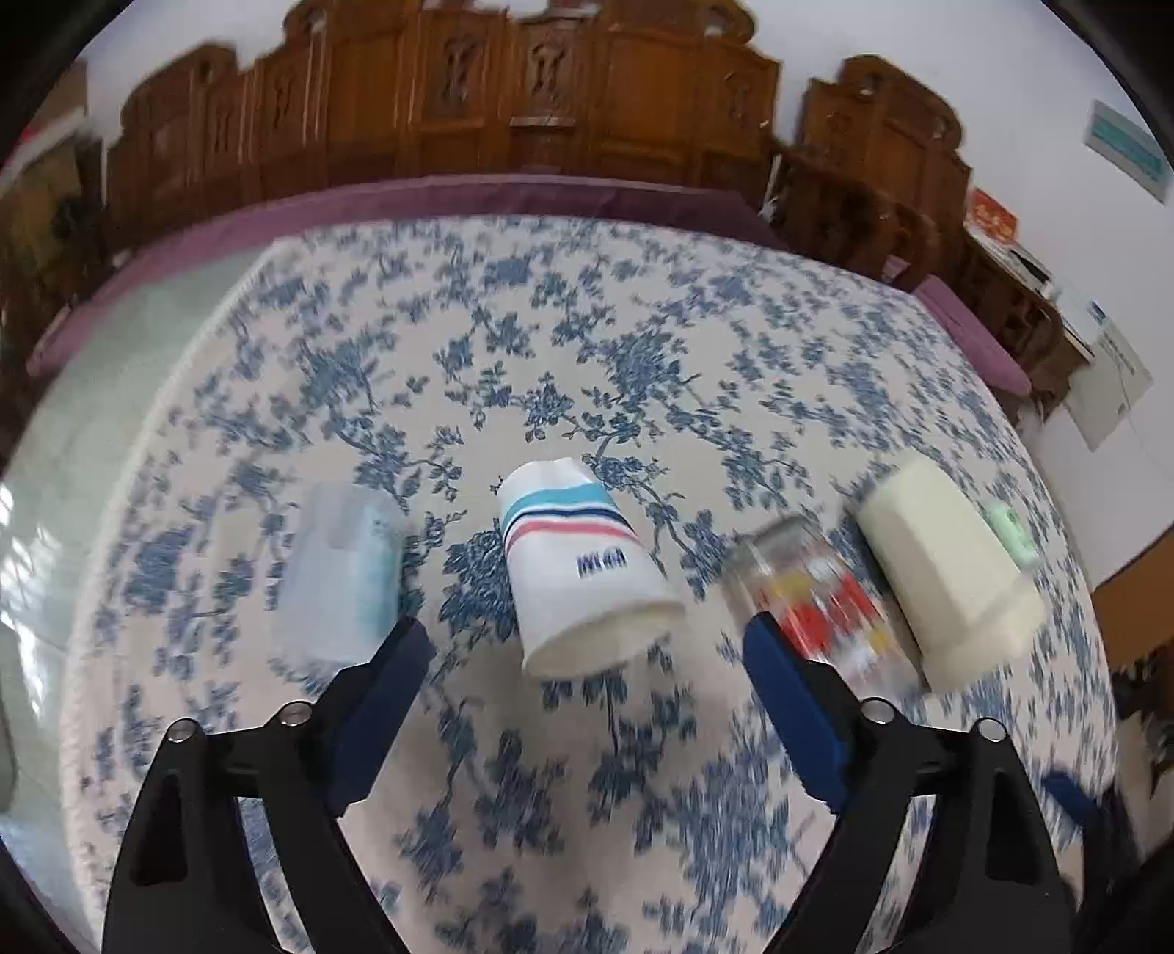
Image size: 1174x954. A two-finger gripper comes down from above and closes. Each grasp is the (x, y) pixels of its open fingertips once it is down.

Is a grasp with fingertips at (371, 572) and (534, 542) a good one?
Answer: No

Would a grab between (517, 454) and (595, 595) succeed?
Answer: No

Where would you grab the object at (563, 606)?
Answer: [[482, 578], [646, 538]]

